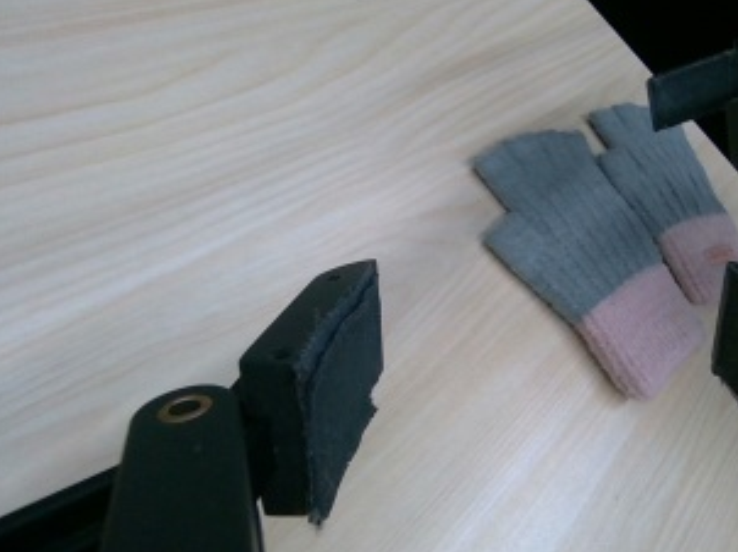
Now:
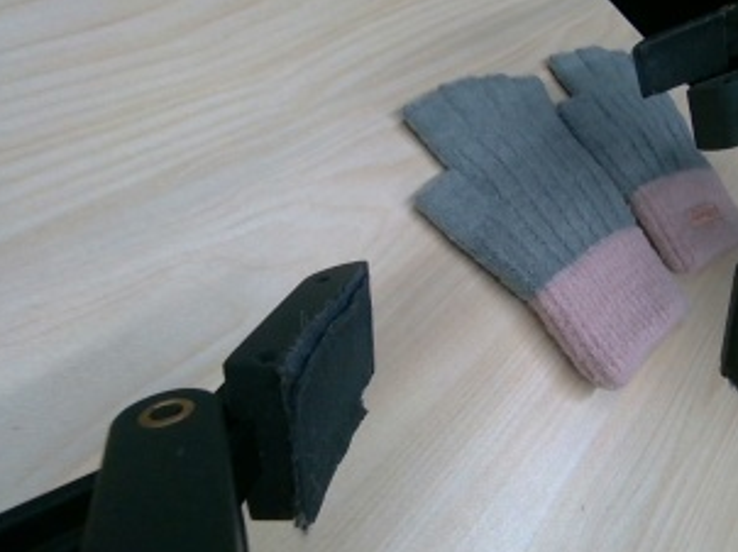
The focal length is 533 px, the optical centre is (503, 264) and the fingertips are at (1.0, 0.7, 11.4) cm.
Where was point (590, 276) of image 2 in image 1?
[626, 306]
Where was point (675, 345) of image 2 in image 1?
[694, 366]
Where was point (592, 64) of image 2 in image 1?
[626, 119]
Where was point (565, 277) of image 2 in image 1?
[606, 305]
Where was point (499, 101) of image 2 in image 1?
[550, 153]
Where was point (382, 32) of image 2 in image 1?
[455, 92]
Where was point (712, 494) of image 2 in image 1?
[722, 493]
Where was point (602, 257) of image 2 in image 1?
[635, 289]
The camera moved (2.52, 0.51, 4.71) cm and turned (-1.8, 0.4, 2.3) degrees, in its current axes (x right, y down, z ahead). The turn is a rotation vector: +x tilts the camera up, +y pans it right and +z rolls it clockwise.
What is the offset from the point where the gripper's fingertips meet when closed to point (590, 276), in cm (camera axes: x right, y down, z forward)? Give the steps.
In image 1: (626, 306)
Lens distortion: small
Corrected for the turn = (626, 306) rotated by (1.8, -0.4, -2.3) degrees = (623, 284)
Disparity in x = 623 - 590 = 33 px
Pixels from centre = 623 - 503 = 120 px
Depth = (focal length * move right - pixels from centre * move ahead) / disparity = (533 * 2.52 - 120 * 4.71) / 33 = (1343.16 - 565.2) / 33 = 777.96 / 33 = 23.6 cm
Right of the camera = (x - centre x) * depth / focal length = (590 - 503) * 23.6 / 533 = 3.9 cm
Down from the camera = (y - centre y) * depth / focal length = (276 - 264) * 23.6 / 533 = 0.5 cm
From the fingertips = (right, down, depth) - fingertips = (3.9, 0.5, 23.6) - (1.0, 0.7, 11.4) = (2.9, -0.2, 12.2) cm
Would the fingertips close on that exact spot? no
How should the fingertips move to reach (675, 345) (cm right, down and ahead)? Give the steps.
In image 1: (694, 366)
Lens distortion: small
Corrected for the turn = (694, 366) rotated by (1.8, -0.4, -2.3) degrees = (692, 341)
Disparity in x = 692 - 675 = 17 px
Pixels from centre = 692 - 503 = 189 px
Depth = (focal length * move right - pixels from centre * move ahead) / disparity = (533 * 2.52 - 189 * 4.71) / 17 = (1343.16 - 890.19) / 17 = 452.97 / 17 = 26.6 cm
Right of the camera = (x - centre x) * depth / focal length = (675 - 503) * 26.6 / 533 = 8.6 cm
Down from the camera = (y - centre y) * depth / focal length = (345 - 264) * 26.6 / 533 = 4.0 cm
From the fingertips = (right, down, depth) - fingertips = (8.6, 4.0, 26.6) - (1.0, 0.7, 11.4) = (7.6, 3.3, 15.2) cm
Would the fingertips close on that exact spot? no
